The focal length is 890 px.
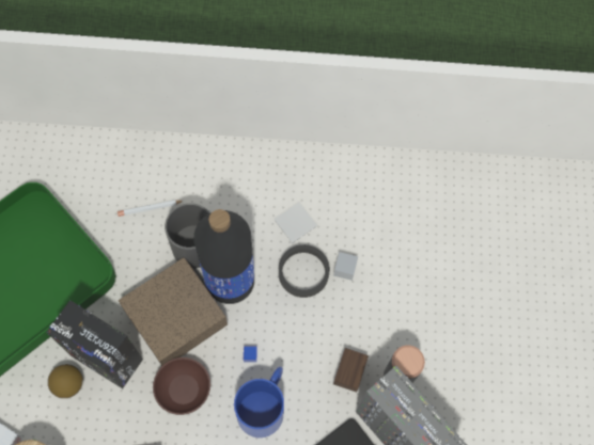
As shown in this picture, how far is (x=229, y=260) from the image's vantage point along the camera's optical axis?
1356mm

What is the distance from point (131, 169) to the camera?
5.456 feet

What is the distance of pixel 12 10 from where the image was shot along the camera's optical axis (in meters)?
2.575

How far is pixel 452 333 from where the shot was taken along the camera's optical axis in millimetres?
1566

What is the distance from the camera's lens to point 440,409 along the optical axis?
1.519m

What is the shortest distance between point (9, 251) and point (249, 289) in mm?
432

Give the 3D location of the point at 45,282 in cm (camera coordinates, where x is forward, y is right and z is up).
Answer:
(158.1, -43.9, -10.5)

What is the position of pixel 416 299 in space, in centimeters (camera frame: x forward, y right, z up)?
(158.6, 21.3, -13.8)

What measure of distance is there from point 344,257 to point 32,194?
1.891 ft

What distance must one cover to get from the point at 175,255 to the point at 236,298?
13.1cm

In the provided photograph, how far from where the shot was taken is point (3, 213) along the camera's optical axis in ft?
5.328

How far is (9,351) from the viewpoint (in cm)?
153.8

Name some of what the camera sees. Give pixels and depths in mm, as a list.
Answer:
- mug (260,406): 1512 mm
- box (411,428): 1304 mm
- ball (65,381): 1469 mm
- tray (2,284): 1579 mm

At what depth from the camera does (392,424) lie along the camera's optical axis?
132.2 cm

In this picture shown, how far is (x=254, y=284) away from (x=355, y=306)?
0.183 m
